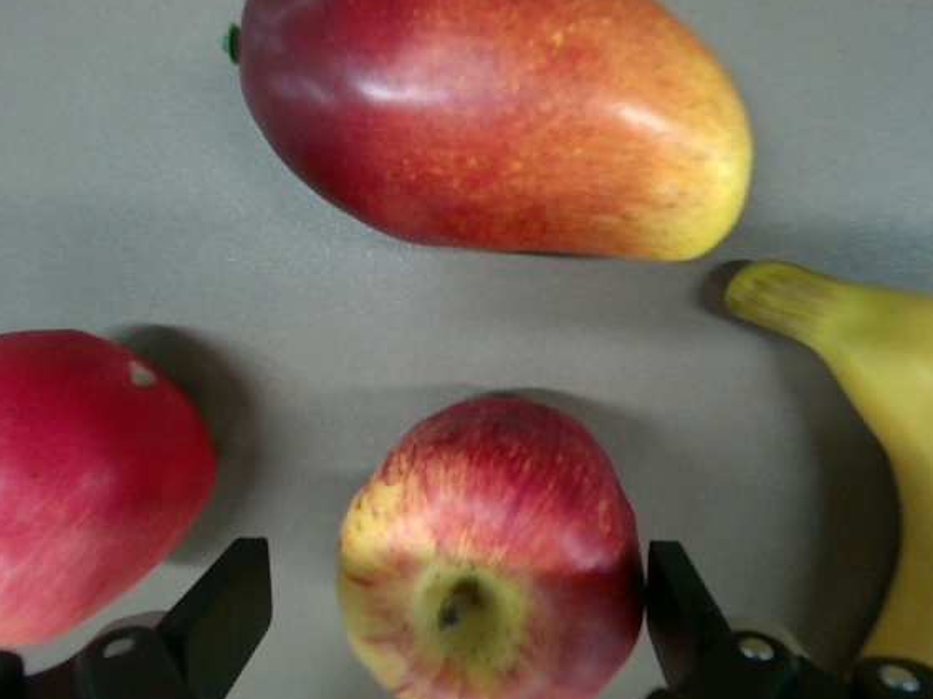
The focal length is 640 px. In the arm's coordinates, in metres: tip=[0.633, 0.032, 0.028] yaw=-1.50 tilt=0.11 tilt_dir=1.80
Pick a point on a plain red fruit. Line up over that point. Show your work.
Plain red fruit: at (63, 476)
Spot straight below the gripper: (458, 576)
Offset right in the image ≈ -0.084 m
Offset up in the image ≈ 0.035 m
Image right, in the arm's axes = (cos(yaw), sin(yaw)) = (cos(-1.50), sin(-1.50)) = (0.071, -0.997)
Image up, in the arm's axes = (-sin(yaw), cos(yaw)) = (0.997, 0.071)
Move = offset right × image right + offset up × image up = -0.084 × (0.071, -0.997) + 0.035 × (0.997, 0.071) = (0.029, 0.086) m
New position = tip + move = (0.633, 0.032) + (0.029, 0.086) = (0.662, 0.118) m
Distance to move = √(0.029² + 0.086²) = 0.091 m
Lined up already (within 0.02 m)? 0.091 ≥ 0.02, so no
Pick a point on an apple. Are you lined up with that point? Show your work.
Apple: at (485, 561)
Spot straight below the gripper: (458, 576)
Offset right in the image ≈ 0.011 m
Offset up in the image ≈ 0.019 m
Image right, in the arm's axes = (cos(yaw), sin(yaw)) = (cos(-1.50), sin(-1.50)) = (0.071, -0.997)
Image up, in the arm's axes = (-sin(yaw), cos(yaw)) = (0.997, 0.071)
Move = offset right × image right + offset up × image up = 0.011 × (0.071, -0.997) + 0.019 × (0.997, 0.071) = (0.020, -0.010) m
New position = tip + move = (0.633, 0.032) + (0.020, -0.010) = (0.653, 0.022) m
Distance to move = √(0.020² + (-0.010)²) = 0.022 m
Lined up (within 0.02 m)? 0.022 ≥ 0.02, so no
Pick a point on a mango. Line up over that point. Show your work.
Mango: at (493, 96)
Spot straight below the gripper: (458, 576)
Offset right in the image ≈ 0.014 m
Offset up in the image ≈ 0.112 m
Image right, in the arm's axes = (cos(yaw), sin(yaw)) = (cos(-1.50), sin(-1.50)) = (0.071, -0.997)
Image up, in the arm's axes = (-sin(yaw), cos(yaw)) = (0.997, 0.071)
Move = offset right × image right + offset up × image up = 0.014 × (0.071, -0.997) + 0.112 × (0.997, 0.071) = (0.113, -0.006) m
New position = tip + move = (0.633, 0.032) + (0.113, -0.006) = (0.746, 0.026) m
Distance to move = √(0.113² + (-0.006)²) = 0.113 m
Lined up already (within 0.02 m)? 0.113 ≥ 0.02, so no
